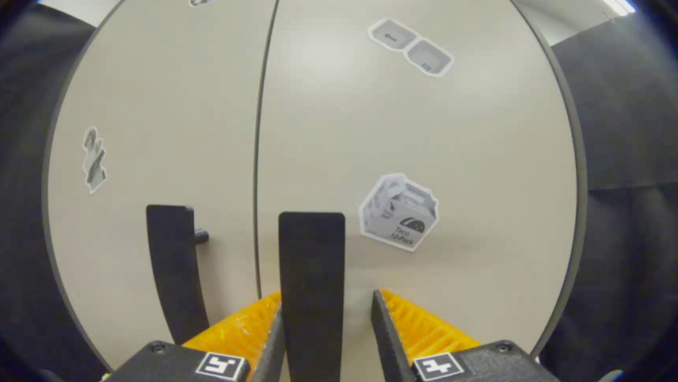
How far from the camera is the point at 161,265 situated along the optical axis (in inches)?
3.98

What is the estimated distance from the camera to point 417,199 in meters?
0.143

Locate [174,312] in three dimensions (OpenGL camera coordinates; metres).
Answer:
(-0.089, -0.075, -0.102)

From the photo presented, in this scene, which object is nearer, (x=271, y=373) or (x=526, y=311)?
(x=271, y=373)

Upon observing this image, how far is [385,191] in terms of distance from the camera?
14.2 cm

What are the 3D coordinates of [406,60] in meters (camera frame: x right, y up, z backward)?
(0.046, 0.099, -0.146)

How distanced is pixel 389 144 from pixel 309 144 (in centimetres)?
4.6

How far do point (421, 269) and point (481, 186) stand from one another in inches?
2.75

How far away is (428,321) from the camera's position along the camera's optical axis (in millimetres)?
98

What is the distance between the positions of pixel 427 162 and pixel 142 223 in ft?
0.625

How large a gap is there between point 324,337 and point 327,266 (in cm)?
4.4

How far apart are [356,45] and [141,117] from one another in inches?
6.44

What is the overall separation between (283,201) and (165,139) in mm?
95

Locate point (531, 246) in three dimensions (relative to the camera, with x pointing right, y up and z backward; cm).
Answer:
(14.3, -4.5, -14.3)

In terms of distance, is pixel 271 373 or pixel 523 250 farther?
pixel 523 250

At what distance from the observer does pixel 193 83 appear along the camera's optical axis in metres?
0.139

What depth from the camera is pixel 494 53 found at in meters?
0.149

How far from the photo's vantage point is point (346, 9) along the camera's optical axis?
5.80 inches

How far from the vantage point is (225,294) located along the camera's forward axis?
0.138 metres

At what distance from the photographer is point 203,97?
140 millimetres
